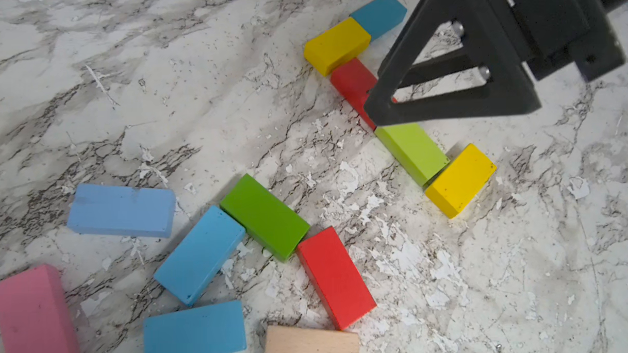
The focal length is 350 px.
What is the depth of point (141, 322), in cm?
21.9
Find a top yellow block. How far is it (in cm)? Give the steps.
Pixel: (333, 48)
Opposite edges: (327, 30), (348, 61)
Size in the image = sqrt((348 - 327)^2 + (61 - 30)^2) = 37 px
Actual size ≈ 3.4 cm
Distance = focal length * actual size / size in the image = 350 * 3.4 / 37 = 32.2 cm
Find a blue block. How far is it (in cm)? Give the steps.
Pixel: (196, 334)
Opposite edges: (144, 346), (243, 324)
Size in the image = sqrt((243 - 144)^2 + (346 - 324)^2) = 101 px
Actual size ≈ 5.8 cm
Distance = focal length * actual size / size in the image = 350 * 5.8 / 101 = 20.1 cm
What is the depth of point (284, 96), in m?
0.304
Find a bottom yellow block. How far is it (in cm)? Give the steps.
Pixel: (454, 188)
Opposite edges: (445, 167), (475, 194)
Size in the image = sqrt((475 - 445)^2 + (194 - 167)^2) = 40 px
Actual size ≈ 3.1 cm
Distance = focal length * actual size / size in the image = 350 * 3.1 / 40 = 27.1 cm
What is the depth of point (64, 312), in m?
0.208
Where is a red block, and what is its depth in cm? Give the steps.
Pixel: (333, 273)
Opposite edges: (316, 289), (356, 267)
Size in the image = sqrt((356 - 316)^2 + (289 - 267)^2) = 46 px
Actual size ≈ 3.1 cm
Distance = focal length * actual size / size in the image = 350 * 3.1 / 46 = 23.6 cm
